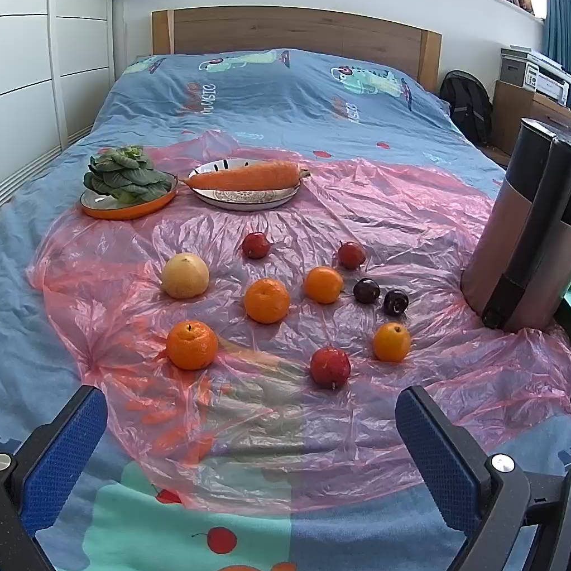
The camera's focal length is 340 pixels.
If the red apple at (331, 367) is tapped gently on its left side as the camera sees it, so it shifts a bit, are the small orange at (191, 345) and the red apple further apart or closer together afterwards?
further apart
If only the left half of the picture were kept, would the small orange at (191, 345) be cropped out?
no
